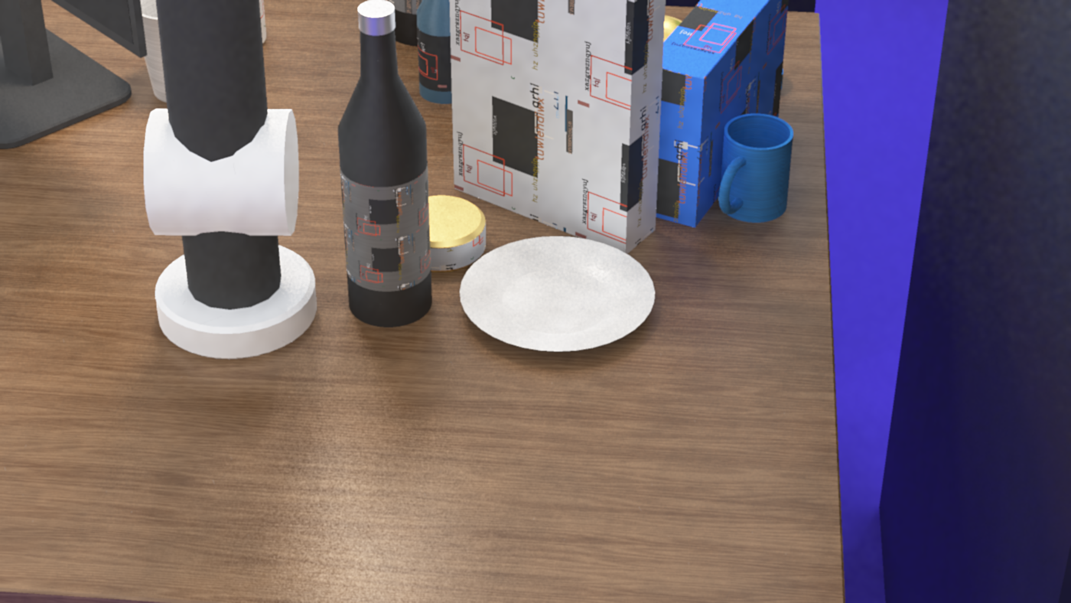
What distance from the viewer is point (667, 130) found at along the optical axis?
1.916 metres

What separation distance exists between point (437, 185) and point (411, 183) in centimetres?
26.8

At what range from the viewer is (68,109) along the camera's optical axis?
6.955 feet

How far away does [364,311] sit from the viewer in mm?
1832

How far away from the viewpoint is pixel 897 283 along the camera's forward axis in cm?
316.9

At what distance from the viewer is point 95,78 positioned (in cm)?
217.1

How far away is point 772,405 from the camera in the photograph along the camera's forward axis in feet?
5.735

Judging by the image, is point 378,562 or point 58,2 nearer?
point 378,562

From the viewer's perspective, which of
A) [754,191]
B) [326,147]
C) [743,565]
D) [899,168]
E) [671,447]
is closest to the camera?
[743,565]

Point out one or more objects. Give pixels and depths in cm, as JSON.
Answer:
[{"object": "plate", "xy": [557, 293], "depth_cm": 187.1}, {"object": "mug", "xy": [756, 167], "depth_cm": 193.5}]

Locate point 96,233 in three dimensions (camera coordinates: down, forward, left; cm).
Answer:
(-6.5, 195.4, 41.9)

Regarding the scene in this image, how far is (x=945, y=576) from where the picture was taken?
6.750ft

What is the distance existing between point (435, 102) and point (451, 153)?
0.101 meters

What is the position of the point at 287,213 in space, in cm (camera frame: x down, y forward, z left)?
(-7.4, 173.3, 21.0)

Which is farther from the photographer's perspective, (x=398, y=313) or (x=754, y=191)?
(x=754, y=191)

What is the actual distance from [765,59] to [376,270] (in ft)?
1.585

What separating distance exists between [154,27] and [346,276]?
0.381m

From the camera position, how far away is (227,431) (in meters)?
1.718
